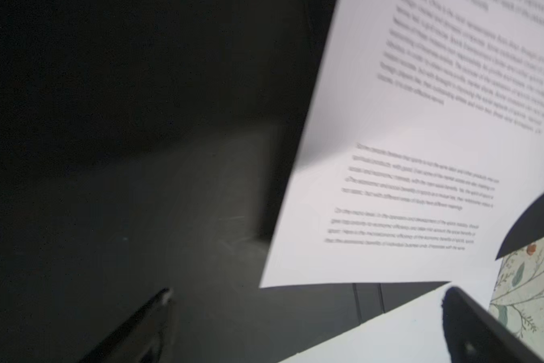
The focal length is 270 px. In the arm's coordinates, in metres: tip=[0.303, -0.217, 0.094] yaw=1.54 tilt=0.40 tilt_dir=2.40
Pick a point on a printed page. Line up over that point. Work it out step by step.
Printed page: at (508, 19)
Going straight down, the gripper lands at: (271, 210)
Offset right in the image ≈ 0.142 m
Offset up in the image ≈ 0.109 m
Image right, in the arm's axes = (cos(yaw), sin(yaw)) = (cos(1.54), sin(1.54)) = (0.031, 1.000)
Image up, in the arm's axes = (-sin(yaw), cos(yaw)) = (-1.000, 0.031)
Move = offset right * image right + offset up * image up = 0.142 * (0.031, 1.000) + 0.109 * (-1.000, 0.031) = (-0.105, 0.145) m
Target = tip + move = (0.303, -0.217) + (-0.105, 0.145) = (0.198, -0.072) m
Distance to move = sqrt((-0.105)^2 + 0.145^2) = 0.179 m
Lined up already (within 0.02 m)? 0.179 >= 0.02, so no
